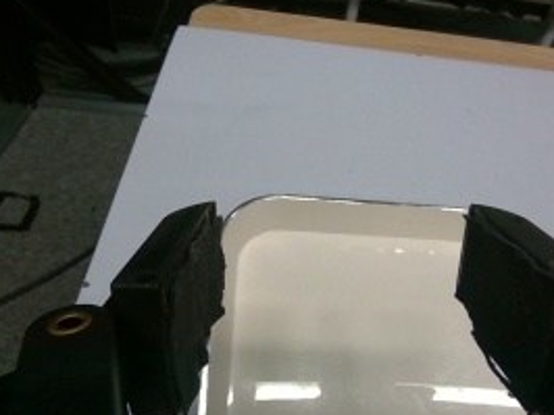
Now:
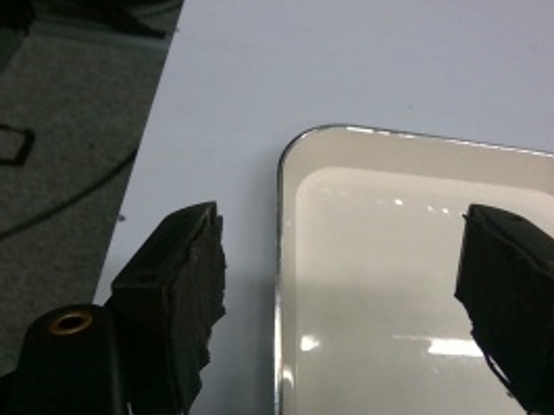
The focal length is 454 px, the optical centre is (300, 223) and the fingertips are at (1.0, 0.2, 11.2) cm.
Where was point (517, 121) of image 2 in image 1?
[452, 182]
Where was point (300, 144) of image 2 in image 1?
[244, 212]
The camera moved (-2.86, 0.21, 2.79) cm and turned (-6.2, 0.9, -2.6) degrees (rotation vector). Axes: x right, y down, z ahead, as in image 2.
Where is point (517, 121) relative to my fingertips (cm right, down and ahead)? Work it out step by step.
In image 1: (452, 182)
Lens distortion: small
Corrected for the turn = (452, 182) rotated by (6.2, -0.9, 2.6) degrees = (449, 139)
Disparity in x = 449 - 517 = -68 px
Pixels from centre = 449 - 300 = 149 px
Depth = (focal length * move right - pixels from centre * move ahead) / disparity = (454 * (-2.86) - 149 * 2.79) / (-68) = (-1298.44 - 415.71) / (-68) = -1714.15 / (-68) = 25.2 cm
Right of the camera = (x - centre x) * depth / focal length = (517 - 300) * 25.2 / 454 = 12.0 cm
Down from the camera = (y - centre y) * depth / focal length = (121 - 223) * 25.2 / 454 = -5.7 cm
From the fingertips = (right, down, depth) - fingertips = (12.0, -5.7, 25.2) - (1.0, 0.2, 11.2) = (11.0, -5.9, 14.0) cm
Would closing now pinch that exact spot? no
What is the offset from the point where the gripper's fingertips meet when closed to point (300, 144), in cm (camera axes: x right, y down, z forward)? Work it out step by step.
In image 1: (244, 212)
Lens distortion: small
Corrected for the turn = (244, 212) rotated by (6.2, -0.9, 2.6) degrees = (238, 160)
Disparity in x = 238 - 300 = -62 px
Pixels from centre = 238 - 300 = -62 px
Depth = (focal length * move right - pixels from centre * move ahead) / disparity = (454 * (-2.86) - (-62) * 2.79) / (-62) = (-1298.44 - (-172.98)) / (-62) = -1125.46 / (-62) = 18.2 cm
Right of the camera = (x - centre x) * depth / focal length = (300 - 300) * 18.2 / 454 = 0.0 cm
Down from the camera = (y - centre y) * depth / focal length = (144 - 223) * 18.2 / 454 = -3.2 cm
From the fingertips = (right, down, depth) - fingertips = (0.0, -3.2, 18.2) - (1.0, 0.2, 11.2) = (-1.0, -3.4, 7.0) cm
Would closing now pinch that exact spot? no
